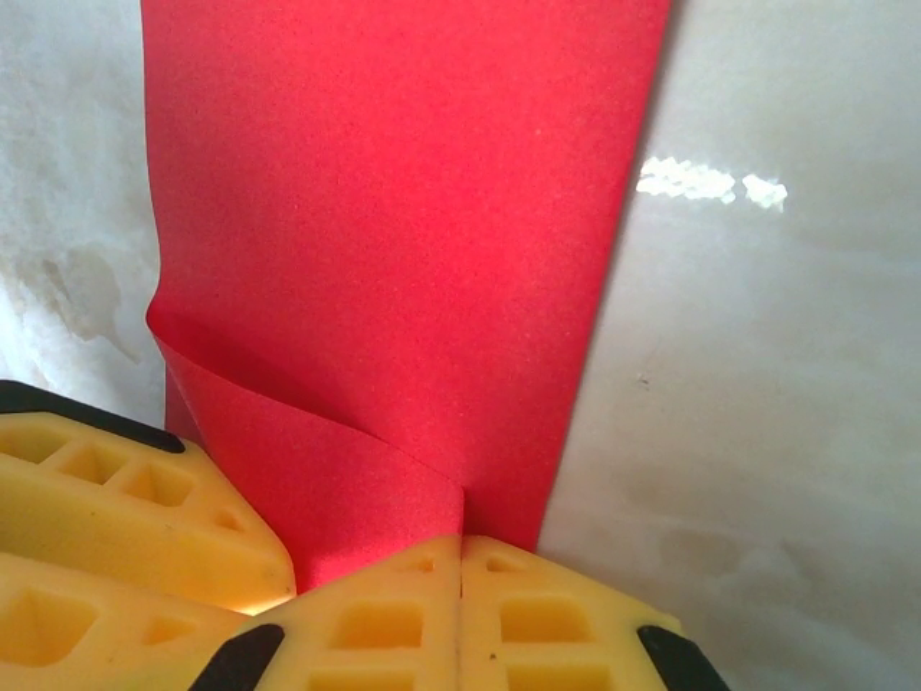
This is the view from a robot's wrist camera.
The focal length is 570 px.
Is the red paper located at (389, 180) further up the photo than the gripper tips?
yes
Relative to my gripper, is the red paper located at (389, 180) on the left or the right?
left
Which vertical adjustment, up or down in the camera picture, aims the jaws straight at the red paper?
up
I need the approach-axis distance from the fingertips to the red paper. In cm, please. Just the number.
1.4
